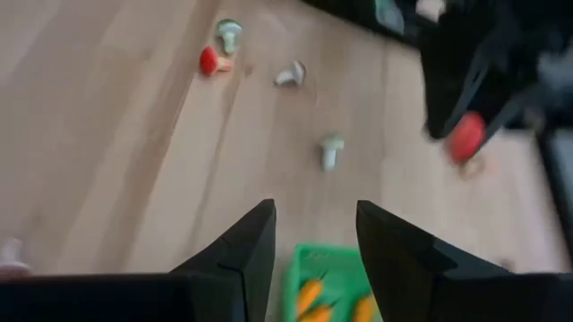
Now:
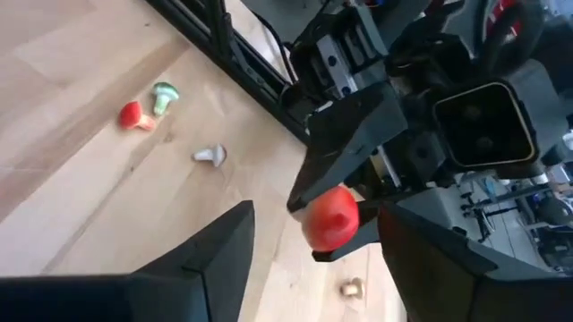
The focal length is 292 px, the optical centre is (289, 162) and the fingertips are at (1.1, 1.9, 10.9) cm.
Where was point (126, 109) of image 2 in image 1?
[203, 57]
